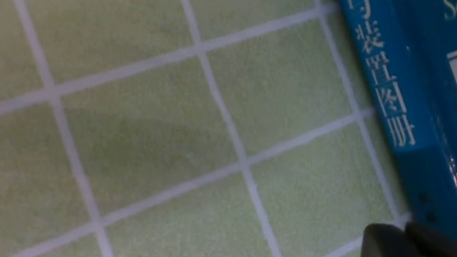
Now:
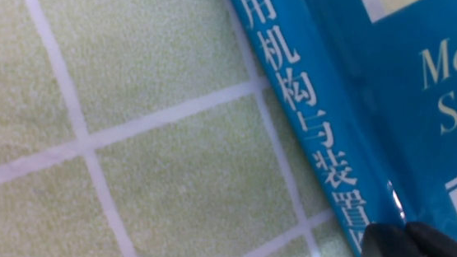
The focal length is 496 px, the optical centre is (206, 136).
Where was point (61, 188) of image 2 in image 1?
[185, 75]
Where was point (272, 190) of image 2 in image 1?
[332, 88]
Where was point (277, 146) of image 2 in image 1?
[337, 56]
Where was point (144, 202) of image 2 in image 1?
[238, 88]
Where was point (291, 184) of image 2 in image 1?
[347, 85]
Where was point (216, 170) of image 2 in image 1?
[289, 71]
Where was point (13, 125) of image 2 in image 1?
[156, 34]
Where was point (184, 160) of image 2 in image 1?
[265, 62]
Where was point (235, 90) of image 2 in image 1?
[305, 15]
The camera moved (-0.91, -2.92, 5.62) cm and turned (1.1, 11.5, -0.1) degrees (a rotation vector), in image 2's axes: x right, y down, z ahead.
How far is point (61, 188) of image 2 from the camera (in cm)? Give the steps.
Match in image 1: (185, 75)
Lens distortion: small
With the camera's turn undone = (185, 75) rotated by (-1.1, -11.5, 0.1) degrees = (83, 83)
Shift in y = 83 - 188 = -105 px
Pixels from centre = 83 - 136 = -53 px
Depth = (focal length * move down - pixels from centre * move ahead) / shift = (496 * (-2.92) - (-53) * 5.62) / (-105) = (-1448.32 - (-297.86)) / (-105) = -1150.46 / (-105) = 11.0 cm
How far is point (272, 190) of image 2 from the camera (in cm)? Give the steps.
Match in image 1: (332, 88)
Lens distortion: small
With the camera's turn undone = (332, 88) rotated by (-1.1, -11.5, 0.1) degrees = (230, 99)
Shift in y = 99 - 190 = -91 px
Pixels from centre = 99 - 136 = -37 px
Depth = (focal length * move down - pixels from centre * move ahead) / shift = (496 * (-2.92) - (-37) * 5.62) / (-91) = (-1448.32 - (-207.94)) / (-91) = -1240.38 / (-91) = 13.6 cm
